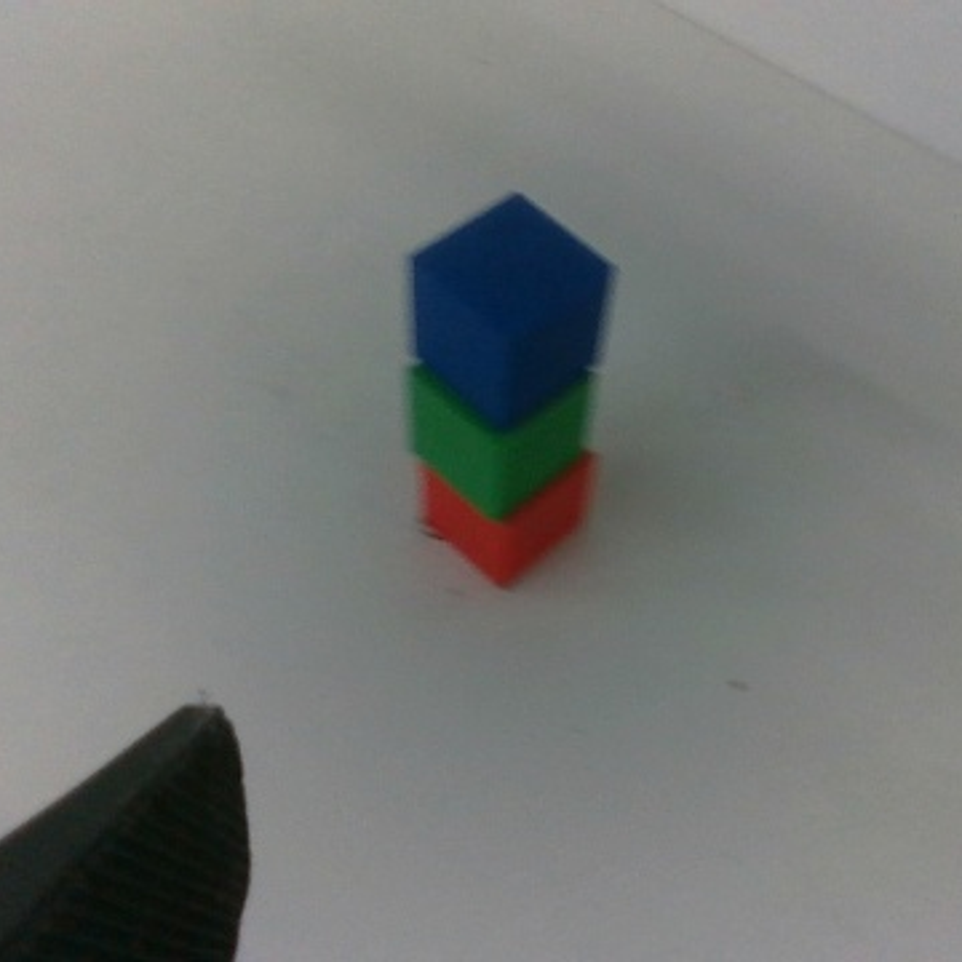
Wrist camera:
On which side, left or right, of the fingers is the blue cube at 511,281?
left

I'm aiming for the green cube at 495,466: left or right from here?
left

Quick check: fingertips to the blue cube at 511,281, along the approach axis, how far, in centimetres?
29.0

